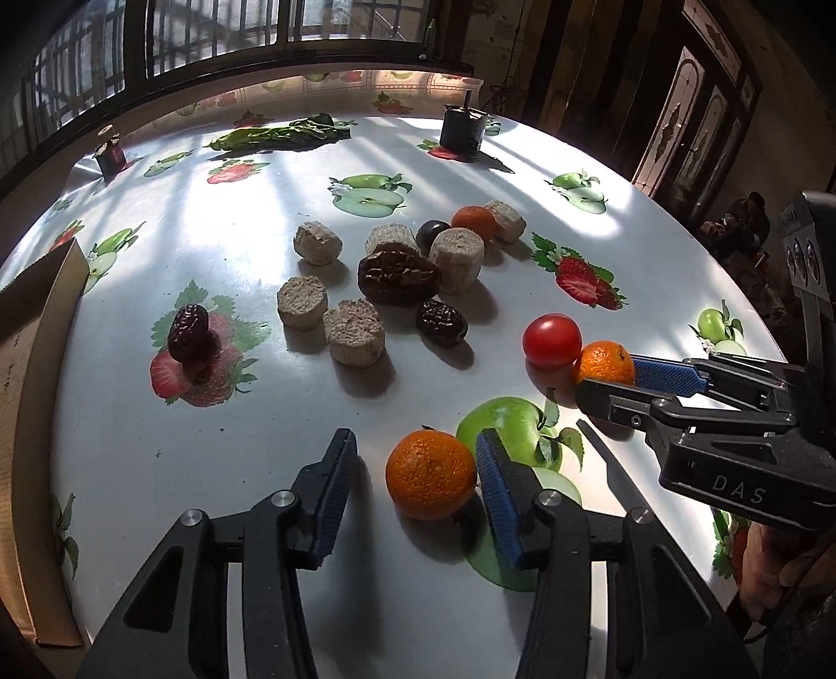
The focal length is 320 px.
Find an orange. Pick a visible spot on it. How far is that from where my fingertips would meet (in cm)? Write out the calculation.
Where the fingertips would meet: at (416, 435), depth ≈ 13.1 cm
Orange: at (431, 470), depth ≈ 10.0 cm
Ahead = object depth − fingertip depth = 10.0 − 13.1 = -3.1 cm
Right of the fingertips ≈ 0.5 cm
Down from the fingertips ≈ 0.4 cm
Total distance = √(ahead² + right² + down²) = √((-3.1)² + 0.5² + 0.4²) = 3.2 cm
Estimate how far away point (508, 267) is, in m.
0.212
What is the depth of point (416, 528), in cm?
10.9
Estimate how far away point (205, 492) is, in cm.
10.2
